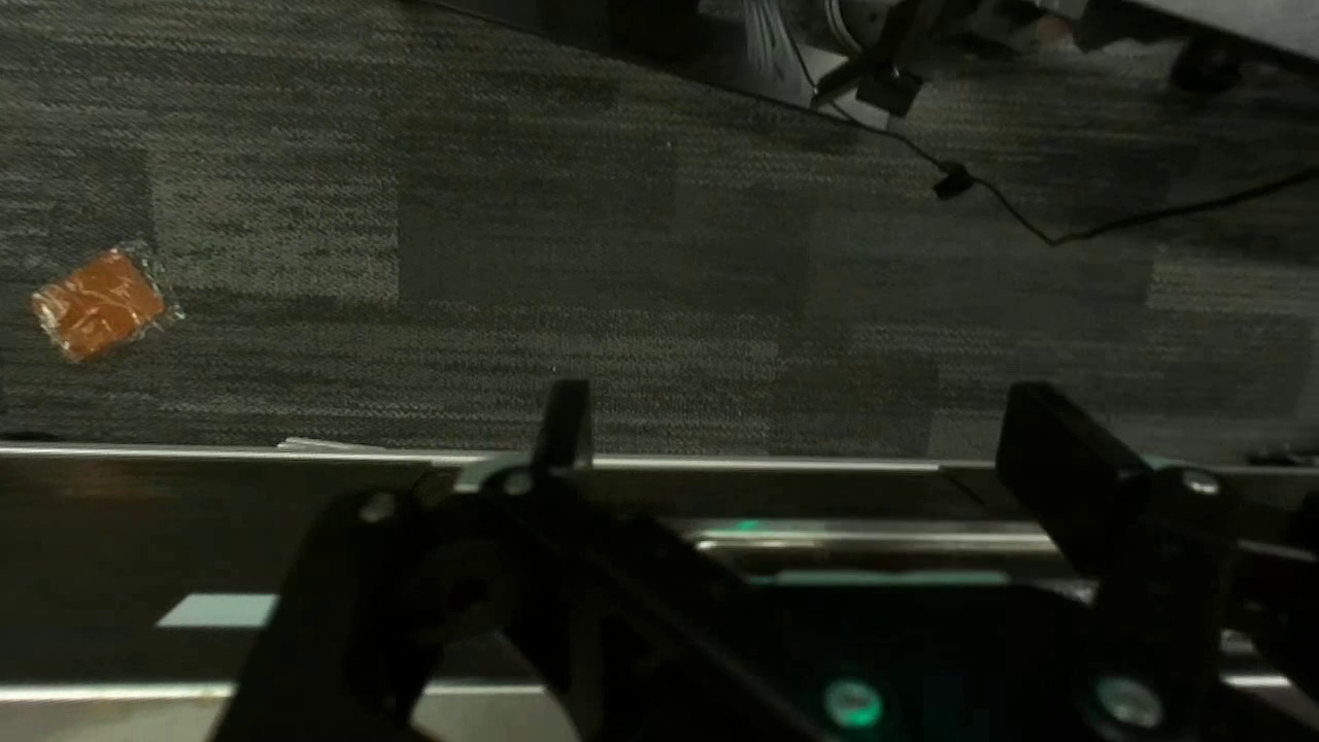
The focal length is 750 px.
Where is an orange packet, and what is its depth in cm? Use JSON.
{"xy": [100, 304], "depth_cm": 87.9}
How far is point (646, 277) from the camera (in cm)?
89.6
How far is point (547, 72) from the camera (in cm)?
84.3
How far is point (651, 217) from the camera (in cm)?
88.1
